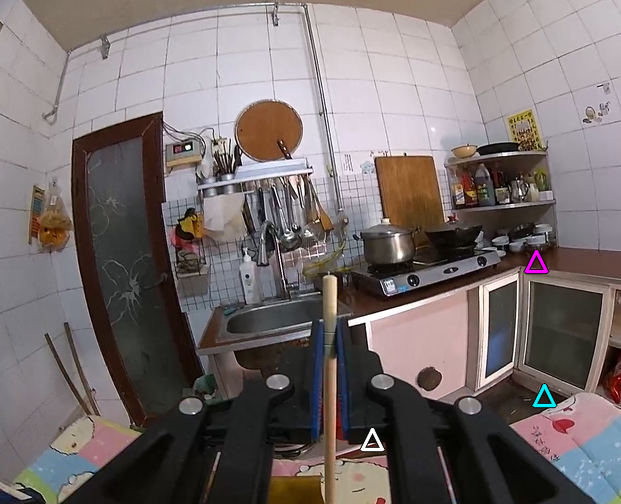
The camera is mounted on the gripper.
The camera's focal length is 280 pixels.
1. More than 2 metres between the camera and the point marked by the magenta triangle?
No.
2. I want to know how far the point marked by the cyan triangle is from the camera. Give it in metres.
1.002 metres.
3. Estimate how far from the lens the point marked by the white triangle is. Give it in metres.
0.065 metres.
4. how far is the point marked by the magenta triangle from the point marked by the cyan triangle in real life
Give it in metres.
0.768 metres.
